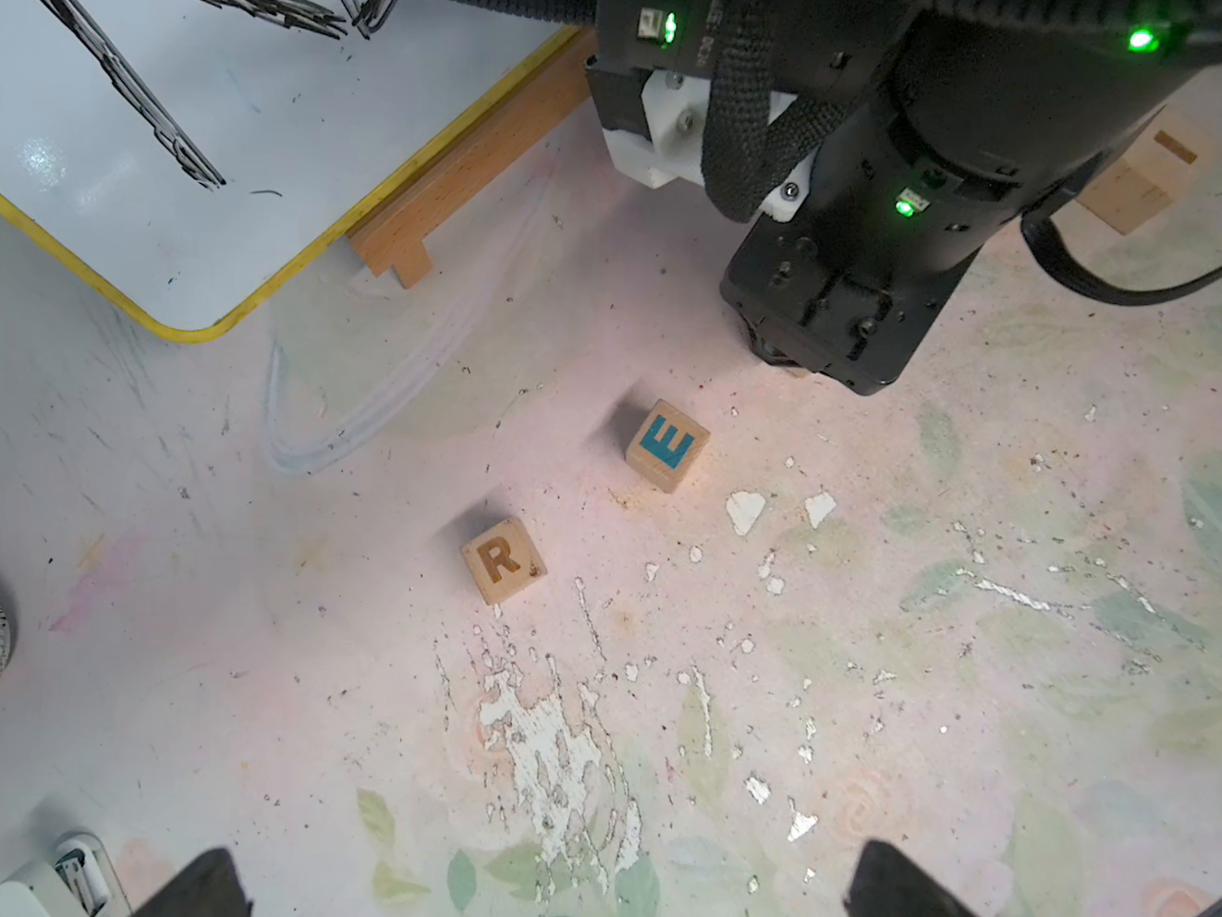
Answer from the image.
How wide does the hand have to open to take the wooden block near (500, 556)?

3 cm

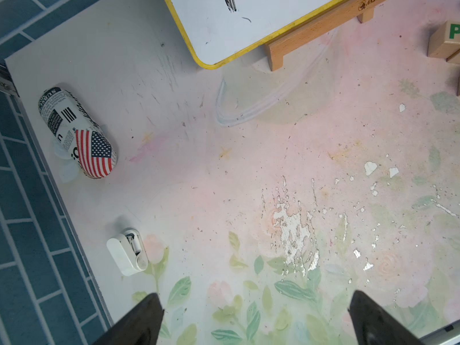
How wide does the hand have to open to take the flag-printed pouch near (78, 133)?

6 cm

